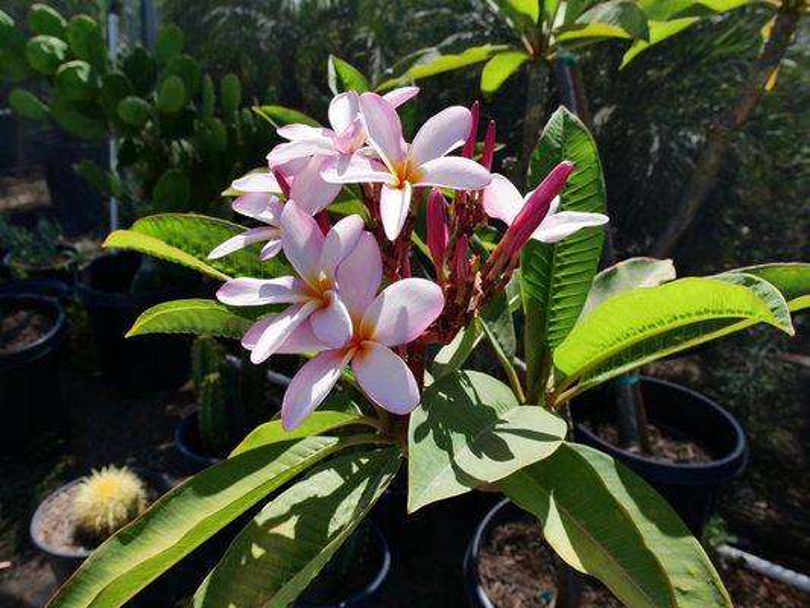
Prompt: Okay, the green leaf located at (566, 257) versus the pink plumeria flower located at (368, 338): which one's closer to the camera?
Response: the pink plumeria flower

Prompt: At what distance from the camera does the flower cluster located at (380, 245) appear? No need to be exact.
Response: 51 cm

Prompt: Need the farther of pixel (287, 171) and pixel (350, 199) from the camera.
Response: pixel (350, 199)

